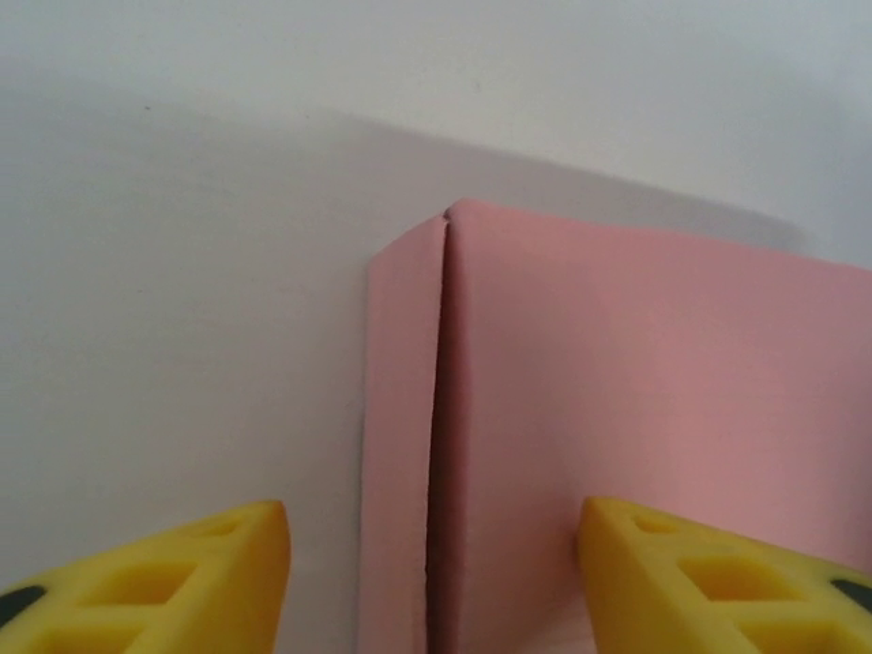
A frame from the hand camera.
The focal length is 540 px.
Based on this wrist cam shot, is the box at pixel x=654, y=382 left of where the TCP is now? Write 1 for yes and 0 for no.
0
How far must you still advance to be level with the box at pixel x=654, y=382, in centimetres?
Around 2.3 centimetres
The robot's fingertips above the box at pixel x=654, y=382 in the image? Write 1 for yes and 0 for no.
0
